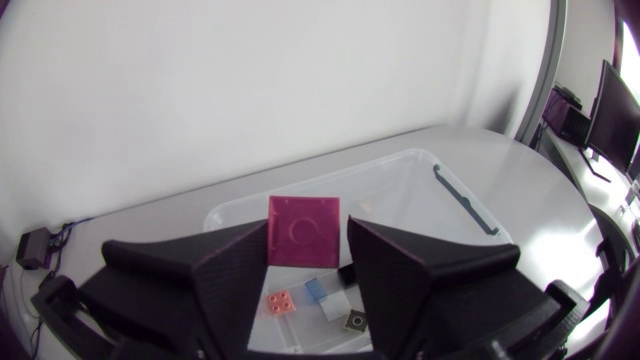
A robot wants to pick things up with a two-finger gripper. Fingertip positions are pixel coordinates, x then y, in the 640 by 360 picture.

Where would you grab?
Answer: [[264, 309], [299, 300]]

